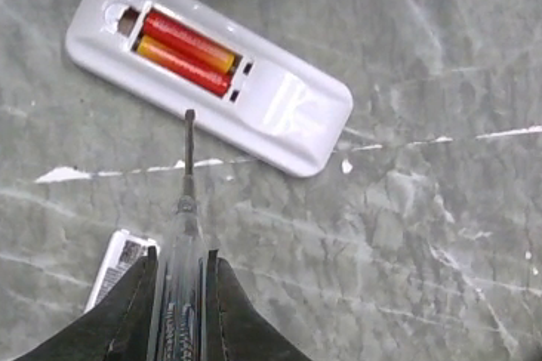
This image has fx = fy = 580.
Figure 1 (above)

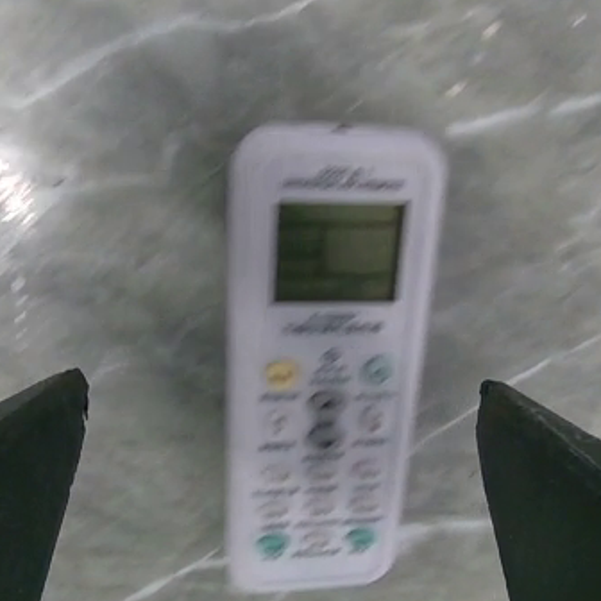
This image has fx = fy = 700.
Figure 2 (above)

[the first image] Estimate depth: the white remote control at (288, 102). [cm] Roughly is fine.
27 centimetres

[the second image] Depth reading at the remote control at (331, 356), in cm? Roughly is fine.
17 centimetres

